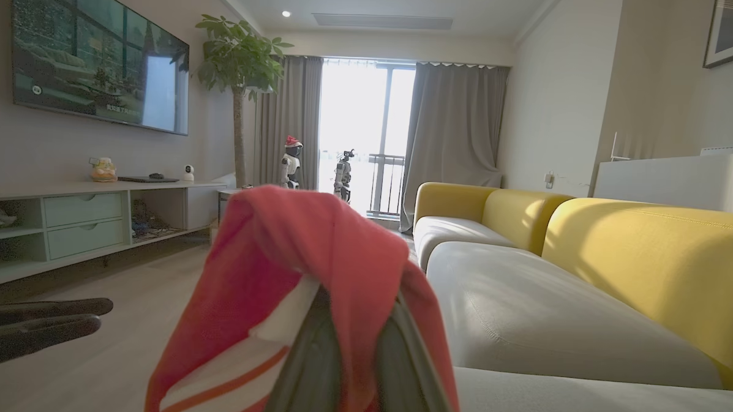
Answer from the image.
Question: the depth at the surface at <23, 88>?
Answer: 138.1 cm.

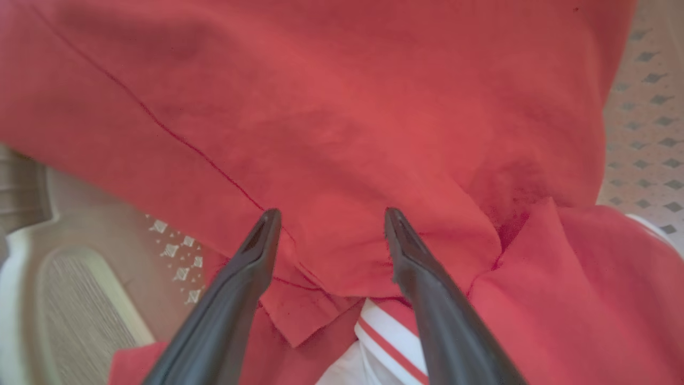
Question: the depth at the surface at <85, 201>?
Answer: 20.9 cm.

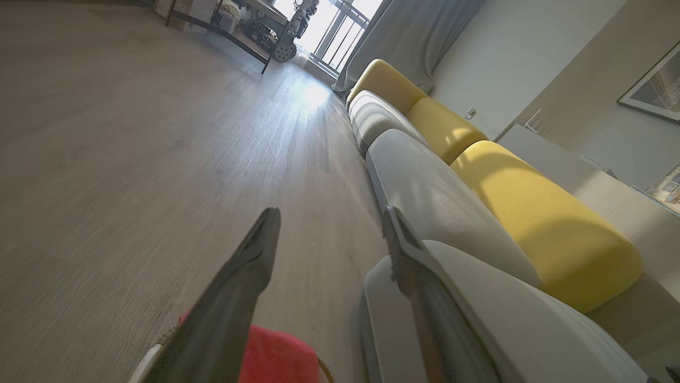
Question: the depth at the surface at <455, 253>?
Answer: 63.4 cm.

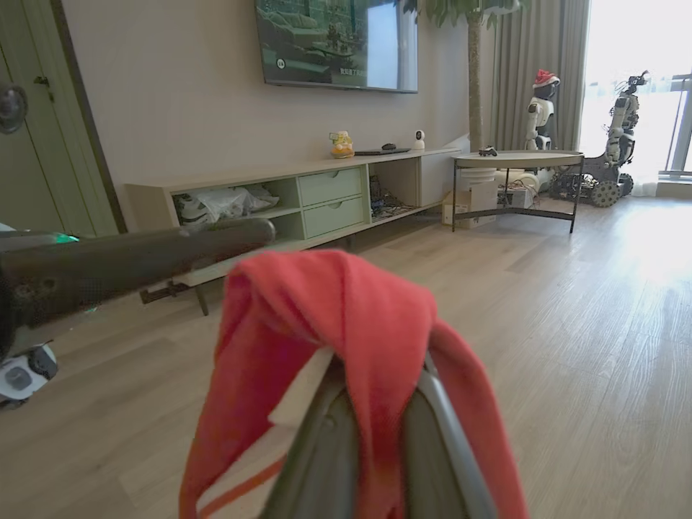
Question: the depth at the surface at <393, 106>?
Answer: 245.8 cm.

